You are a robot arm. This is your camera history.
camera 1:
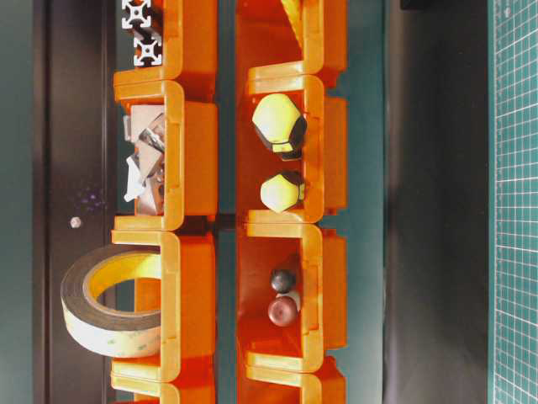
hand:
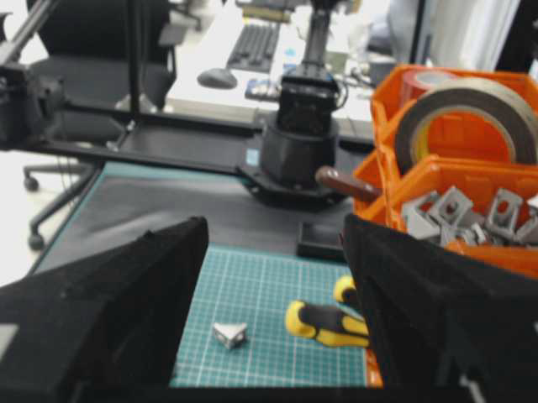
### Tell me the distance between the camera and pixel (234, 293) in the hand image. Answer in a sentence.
It's about 26.2 inches away.

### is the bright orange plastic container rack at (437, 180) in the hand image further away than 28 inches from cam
no

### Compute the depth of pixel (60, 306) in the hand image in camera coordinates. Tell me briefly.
About 3.3 inches.

